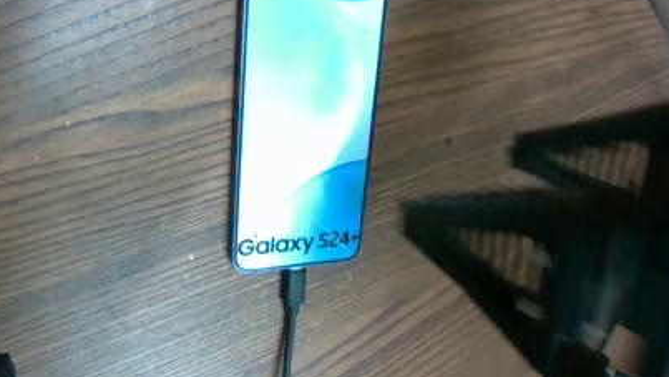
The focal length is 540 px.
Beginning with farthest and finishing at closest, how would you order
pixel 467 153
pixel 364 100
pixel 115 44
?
pixel 467 153 → pixel 364 100 → pixel 115 44

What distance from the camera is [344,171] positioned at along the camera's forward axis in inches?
11.26

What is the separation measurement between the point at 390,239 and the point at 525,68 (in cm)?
13.3

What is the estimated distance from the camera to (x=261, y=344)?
0.298m

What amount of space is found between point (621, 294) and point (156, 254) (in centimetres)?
19.0

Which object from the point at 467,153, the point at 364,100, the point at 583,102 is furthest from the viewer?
the point at 583,102

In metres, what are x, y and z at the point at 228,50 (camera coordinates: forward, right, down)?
(0.246, -0.050, -0.064)

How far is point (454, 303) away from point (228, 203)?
0.589 feet

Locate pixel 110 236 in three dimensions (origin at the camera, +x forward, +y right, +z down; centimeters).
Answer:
(23.9, -10.4, 2.2)

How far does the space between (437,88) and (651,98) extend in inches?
7.72

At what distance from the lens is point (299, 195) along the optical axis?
0.906 feet

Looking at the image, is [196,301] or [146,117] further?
[196,301]

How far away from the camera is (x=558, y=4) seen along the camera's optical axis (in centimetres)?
34.6

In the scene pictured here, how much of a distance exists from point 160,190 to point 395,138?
0.441ft

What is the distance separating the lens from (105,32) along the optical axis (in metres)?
0.216

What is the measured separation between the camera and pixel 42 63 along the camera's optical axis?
206 millimetres

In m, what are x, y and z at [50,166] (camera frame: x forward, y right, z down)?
(0.217, -0.122, -0.009)

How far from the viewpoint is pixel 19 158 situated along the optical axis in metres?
0.210

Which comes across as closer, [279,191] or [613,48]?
[279,191]

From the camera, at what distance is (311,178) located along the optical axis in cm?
27.7

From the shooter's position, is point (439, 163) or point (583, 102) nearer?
point (439, 163)

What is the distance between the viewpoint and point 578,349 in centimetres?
9.3

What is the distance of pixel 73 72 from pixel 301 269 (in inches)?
5.98
